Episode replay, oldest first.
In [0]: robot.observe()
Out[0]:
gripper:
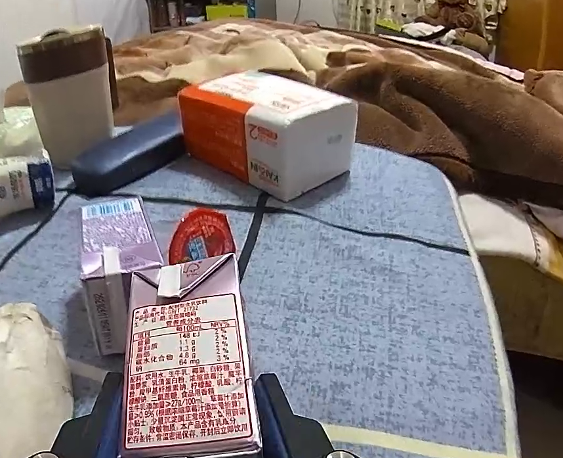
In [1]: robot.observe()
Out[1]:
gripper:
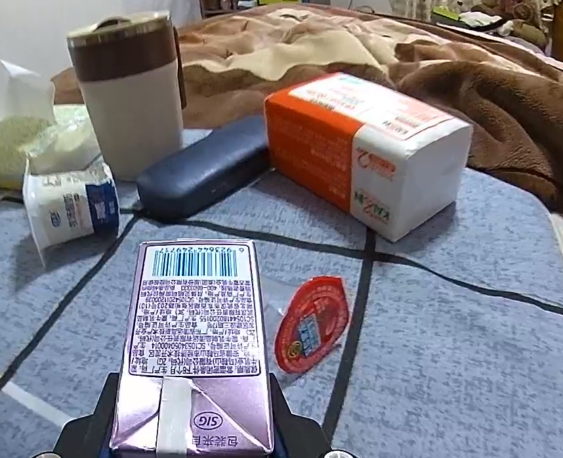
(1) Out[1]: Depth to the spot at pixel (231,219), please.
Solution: 27.1 cm.
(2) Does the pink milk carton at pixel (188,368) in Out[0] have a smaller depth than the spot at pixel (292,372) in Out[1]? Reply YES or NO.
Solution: YES.
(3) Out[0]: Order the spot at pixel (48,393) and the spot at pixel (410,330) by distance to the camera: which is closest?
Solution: The spot at pixel (48,393).
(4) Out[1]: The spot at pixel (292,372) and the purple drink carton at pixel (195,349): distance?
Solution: 9.3 cm.
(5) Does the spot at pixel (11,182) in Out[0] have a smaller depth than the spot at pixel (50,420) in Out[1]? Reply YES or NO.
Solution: NO.
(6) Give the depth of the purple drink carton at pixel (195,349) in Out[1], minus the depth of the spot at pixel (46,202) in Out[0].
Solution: -19.1 cm.
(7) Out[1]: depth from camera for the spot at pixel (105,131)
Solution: 30.0 cm.
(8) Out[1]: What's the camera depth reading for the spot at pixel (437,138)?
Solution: 23.2 cm.
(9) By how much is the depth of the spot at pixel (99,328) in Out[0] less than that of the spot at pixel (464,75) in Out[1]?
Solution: 39.9 cm.
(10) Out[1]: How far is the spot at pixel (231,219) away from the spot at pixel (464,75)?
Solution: 50.3 cm.
